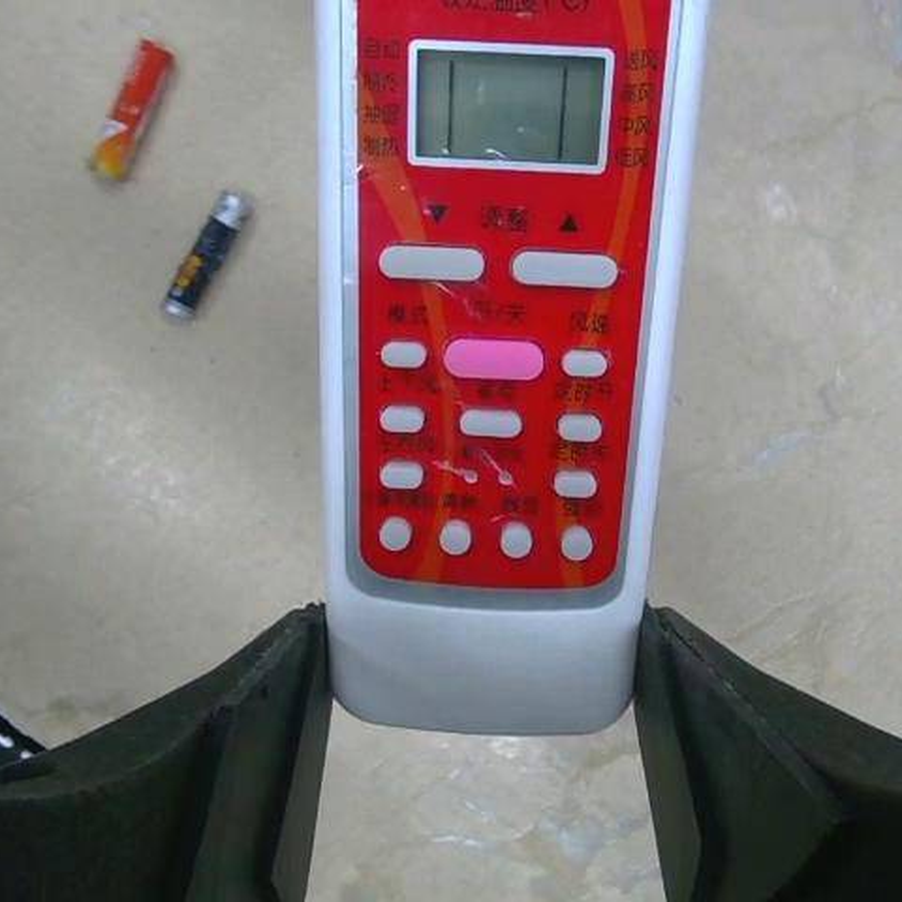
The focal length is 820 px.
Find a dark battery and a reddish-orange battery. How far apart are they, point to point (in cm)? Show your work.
Dark battery: pixel (224, 224), depth: about 25.0 cm
Reddish-orange battery: pixel (145, 79), depth: about 24.5 cm
Difference in the image plane: about 4.8 cm
Depth difference = 25.0 - 24.5 = 0.5 cm
Distance = sqrt(difference in the image plane^2 + depth difference^2) = sqrt(4.8^2 + 0.5^2) = 4.8 cm
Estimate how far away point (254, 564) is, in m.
0.27
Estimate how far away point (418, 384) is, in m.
0.12
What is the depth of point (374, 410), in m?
0.12
